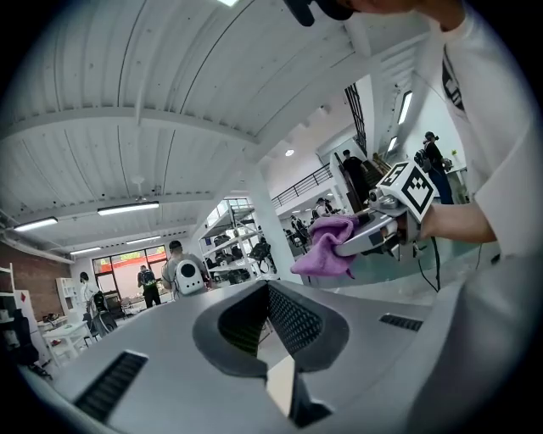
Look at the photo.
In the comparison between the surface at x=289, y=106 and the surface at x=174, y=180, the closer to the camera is the surface at x=289, y=106.
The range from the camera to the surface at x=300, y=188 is 7.80 metres.
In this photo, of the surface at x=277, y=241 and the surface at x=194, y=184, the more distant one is the surface at x=194, y=184.
